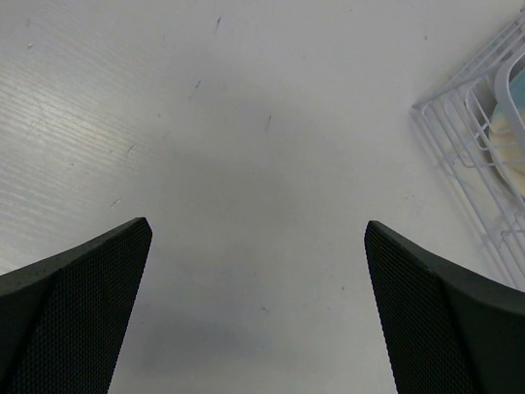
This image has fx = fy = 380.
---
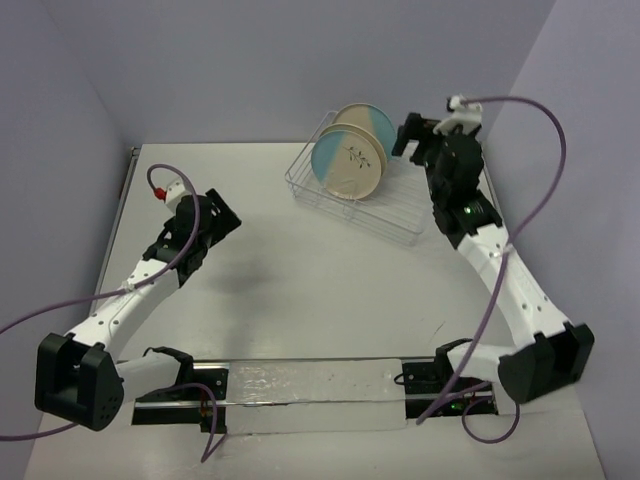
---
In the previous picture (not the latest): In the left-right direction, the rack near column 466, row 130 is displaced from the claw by 21.5 cm right.
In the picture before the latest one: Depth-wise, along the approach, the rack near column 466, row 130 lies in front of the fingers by 22.3 cm.
